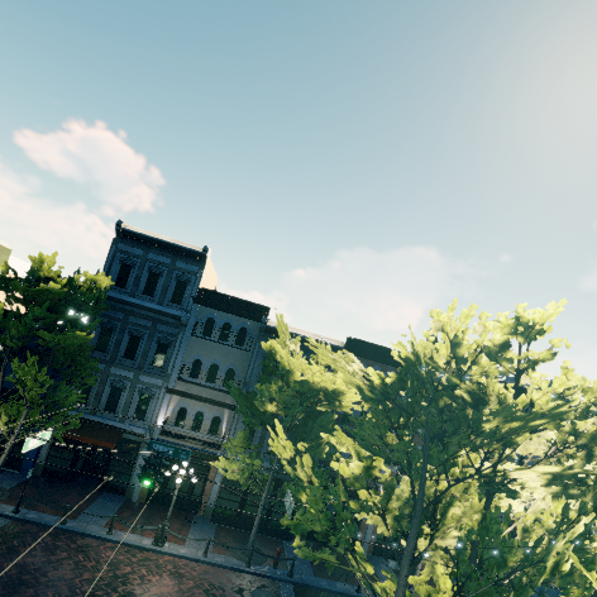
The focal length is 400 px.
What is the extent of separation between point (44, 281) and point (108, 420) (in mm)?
8041

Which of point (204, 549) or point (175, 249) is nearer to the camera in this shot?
point (204, 549)

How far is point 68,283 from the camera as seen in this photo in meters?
20.4

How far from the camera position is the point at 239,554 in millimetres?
18376

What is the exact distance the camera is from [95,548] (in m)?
15.9

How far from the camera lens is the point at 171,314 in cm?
2275

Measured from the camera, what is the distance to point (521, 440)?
277 inches

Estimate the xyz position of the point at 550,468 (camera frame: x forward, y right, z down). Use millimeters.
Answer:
(7074, 4509, 3078)

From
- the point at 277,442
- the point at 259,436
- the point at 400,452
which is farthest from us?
the point at 259,436

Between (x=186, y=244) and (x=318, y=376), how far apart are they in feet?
40.4

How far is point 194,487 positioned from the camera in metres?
21.8

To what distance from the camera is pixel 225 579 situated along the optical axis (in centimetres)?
1623

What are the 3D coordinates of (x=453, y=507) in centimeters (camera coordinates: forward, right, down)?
(758, 299, 409)

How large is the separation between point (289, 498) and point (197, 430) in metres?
10.5

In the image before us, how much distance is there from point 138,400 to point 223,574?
33.1 ft

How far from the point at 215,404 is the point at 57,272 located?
34.3 ft

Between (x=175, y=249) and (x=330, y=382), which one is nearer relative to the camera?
(x=330, y=382)

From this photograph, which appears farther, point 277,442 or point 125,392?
point 125,392

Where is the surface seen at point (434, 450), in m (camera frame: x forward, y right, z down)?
(7.64, 2.62, 2.98)

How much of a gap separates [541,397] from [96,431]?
68.4ft

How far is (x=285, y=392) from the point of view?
1732cm

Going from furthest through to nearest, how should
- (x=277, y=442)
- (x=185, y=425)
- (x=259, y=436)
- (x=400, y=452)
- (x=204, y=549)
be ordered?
(x=259, y=436)
(x=185, y=425)
(x=204, y=549)
(x=277, y=442)
(x=400, y=452)

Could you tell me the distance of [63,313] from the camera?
1926 cm
